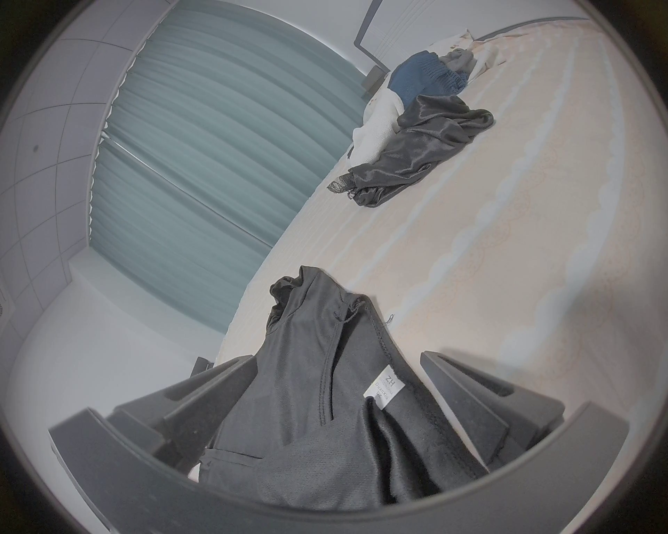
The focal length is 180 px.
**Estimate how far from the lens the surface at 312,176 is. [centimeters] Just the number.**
145.4

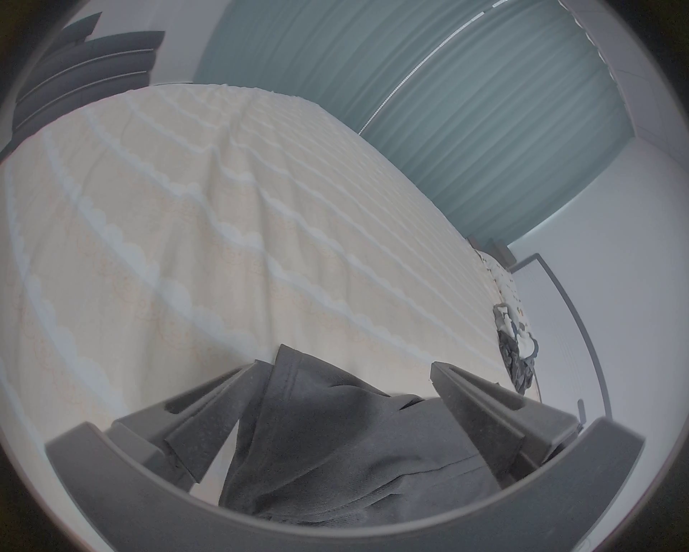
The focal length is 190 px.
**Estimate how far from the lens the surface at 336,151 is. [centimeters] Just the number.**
46.9

